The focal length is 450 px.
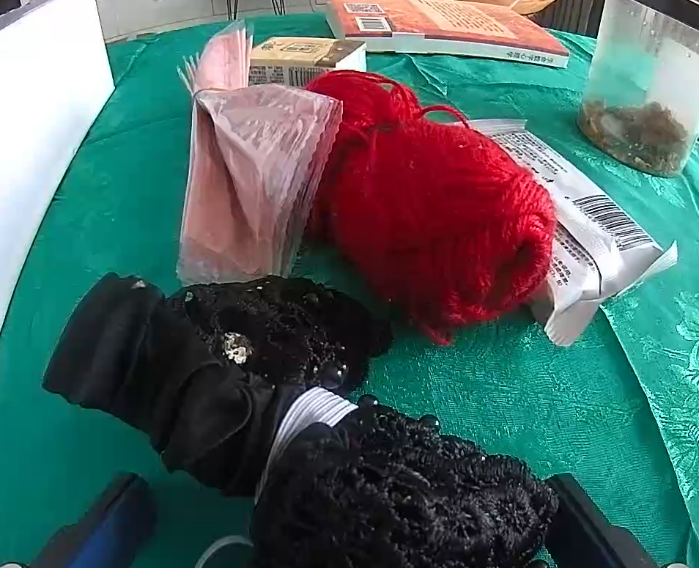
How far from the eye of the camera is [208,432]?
0.07 meters

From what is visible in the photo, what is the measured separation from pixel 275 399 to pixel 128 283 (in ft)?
0.12

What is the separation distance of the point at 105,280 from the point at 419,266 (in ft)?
0.23

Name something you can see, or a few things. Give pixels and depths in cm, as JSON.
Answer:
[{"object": "white packet", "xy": [593, 218], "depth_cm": 15.6}]

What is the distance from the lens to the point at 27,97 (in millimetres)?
164

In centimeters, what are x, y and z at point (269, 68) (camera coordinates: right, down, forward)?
(-5.0, -13.9, 26.2)

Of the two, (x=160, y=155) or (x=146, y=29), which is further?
(x=146, y=29)

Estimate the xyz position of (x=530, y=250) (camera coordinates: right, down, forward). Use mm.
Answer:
(45, -9, 106)

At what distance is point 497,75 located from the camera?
12.14 inches

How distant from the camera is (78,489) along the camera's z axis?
9.8 centimetres

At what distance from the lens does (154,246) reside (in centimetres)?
16.7

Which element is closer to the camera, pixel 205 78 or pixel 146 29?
pixel 205 78

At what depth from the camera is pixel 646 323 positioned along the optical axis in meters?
0.14

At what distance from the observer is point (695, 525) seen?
0.295 ft

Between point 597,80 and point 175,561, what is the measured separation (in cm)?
30.6

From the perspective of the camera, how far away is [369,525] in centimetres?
6.1

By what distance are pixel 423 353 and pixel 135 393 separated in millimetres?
84

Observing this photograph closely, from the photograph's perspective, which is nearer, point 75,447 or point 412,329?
point 75,447
